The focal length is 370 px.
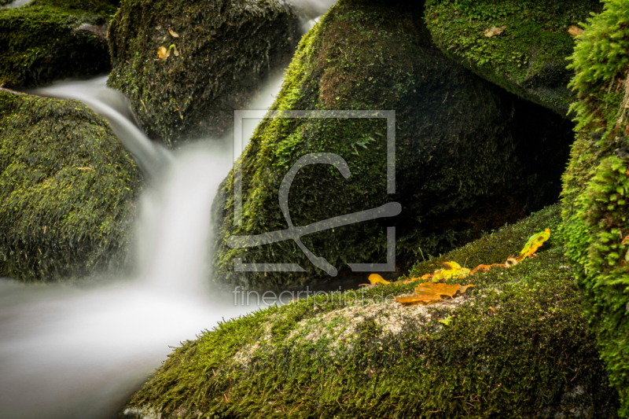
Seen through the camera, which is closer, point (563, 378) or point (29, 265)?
point (563, 378)

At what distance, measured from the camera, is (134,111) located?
5.26 meters

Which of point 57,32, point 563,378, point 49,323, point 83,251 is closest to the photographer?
point 563,378

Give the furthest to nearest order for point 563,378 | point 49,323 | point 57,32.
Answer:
point 57,32
point 49,323
point 563,378

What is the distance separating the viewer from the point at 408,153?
366 centimetres

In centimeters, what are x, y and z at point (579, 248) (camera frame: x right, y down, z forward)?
(114, 17, 160)

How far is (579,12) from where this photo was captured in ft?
9.22

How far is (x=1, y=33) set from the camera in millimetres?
5828

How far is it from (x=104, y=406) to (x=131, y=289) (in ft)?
7.00

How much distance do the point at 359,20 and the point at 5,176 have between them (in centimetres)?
496

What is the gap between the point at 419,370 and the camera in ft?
6.11

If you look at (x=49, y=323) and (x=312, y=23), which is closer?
(x=49, y=323)

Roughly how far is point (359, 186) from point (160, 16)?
3.60 meters

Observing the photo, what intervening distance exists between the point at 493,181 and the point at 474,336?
8.44 ft

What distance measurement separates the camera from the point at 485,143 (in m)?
3.83

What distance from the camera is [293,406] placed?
1.95m

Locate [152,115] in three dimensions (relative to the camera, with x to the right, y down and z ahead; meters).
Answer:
(-2.24, -1.30, 5.11)

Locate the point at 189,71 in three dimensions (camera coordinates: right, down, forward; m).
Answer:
(-1.64, -1.80, 4.83)

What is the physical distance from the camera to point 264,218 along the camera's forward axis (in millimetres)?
3648

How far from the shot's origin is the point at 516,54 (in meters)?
2.87

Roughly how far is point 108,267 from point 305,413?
3.60m

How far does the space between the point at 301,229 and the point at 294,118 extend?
1.10 metres

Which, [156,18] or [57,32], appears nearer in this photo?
[156,18]
